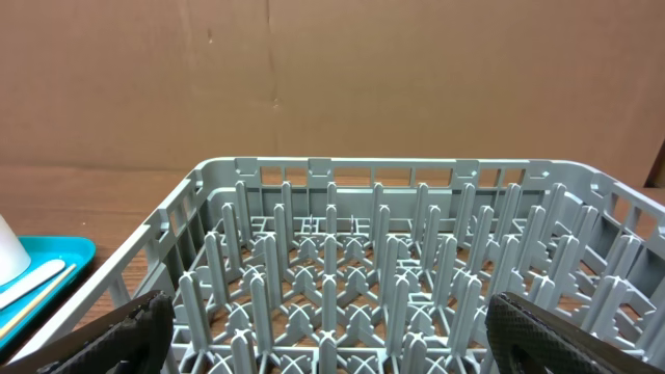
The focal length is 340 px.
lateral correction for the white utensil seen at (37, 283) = left
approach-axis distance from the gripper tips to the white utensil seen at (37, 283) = 20.7 cm
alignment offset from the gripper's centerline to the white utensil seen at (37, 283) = left: 31.3 cm, then down: 17.2 cm
